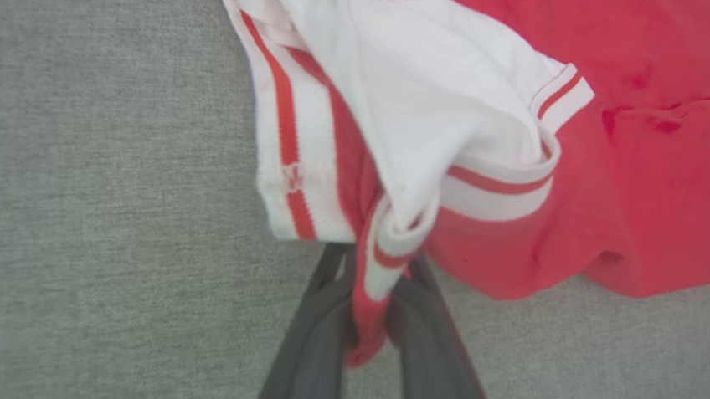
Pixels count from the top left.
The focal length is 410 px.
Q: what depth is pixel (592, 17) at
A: About 20 cm from the camera.
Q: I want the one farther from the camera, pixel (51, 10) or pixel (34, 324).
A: Pixel (51, 10) lies farther out.
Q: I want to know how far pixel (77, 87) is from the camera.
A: Maybe 15 cm.
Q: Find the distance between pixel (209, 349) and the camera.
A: I'd estimate 14 cm.
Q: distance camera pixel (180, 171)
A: That's 15 cm.
